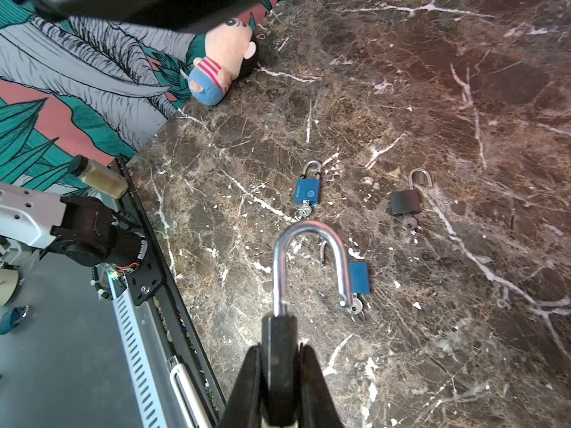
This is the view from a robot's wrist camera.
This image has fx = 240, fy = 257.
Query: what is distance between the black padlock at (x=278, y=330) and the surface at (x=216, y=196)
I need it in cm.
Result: 39.5 centimetres.
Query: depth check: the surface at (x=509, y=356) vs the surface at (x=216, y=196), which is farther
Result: The surface at (x=216, y=196).
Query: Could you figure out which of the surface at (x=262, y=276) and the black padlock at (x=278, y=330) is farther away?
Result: The surface at (x=262, y=276).
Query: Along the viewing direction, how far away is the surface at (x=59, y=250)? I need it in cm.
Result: 33.5 centimetres.
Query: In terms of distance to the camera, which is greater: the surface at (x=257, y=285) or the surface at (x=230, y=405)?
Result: The surface at (x=257, y=285).
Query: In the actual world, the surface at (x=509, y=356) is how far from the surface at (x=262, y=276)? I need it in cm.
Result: 27.8 centimetres.
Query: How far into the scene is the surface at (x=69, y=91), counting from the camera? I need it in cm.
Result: 50.9 centimetres.
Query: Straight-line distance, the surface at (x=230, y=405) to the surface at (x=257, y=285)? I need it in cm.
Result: 29.4 centimetres.
